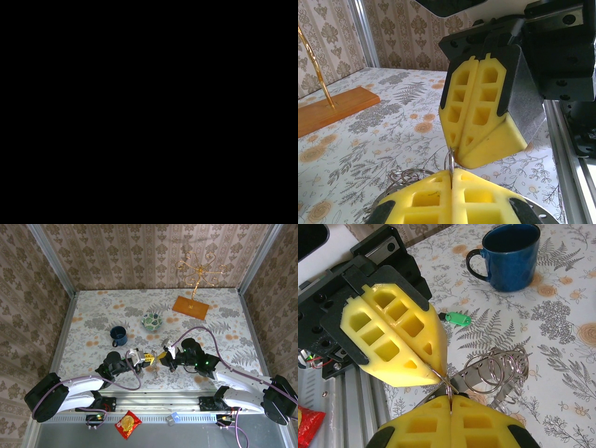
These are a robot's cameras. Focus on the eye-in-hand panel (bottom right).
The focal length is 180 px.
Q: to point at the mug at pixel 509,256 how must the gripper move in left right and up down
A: Right by 9.3 centimeters, up by 6.4 centimeters
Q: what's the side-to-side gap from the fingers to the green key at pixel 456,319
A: Right by 1.5 centimeters
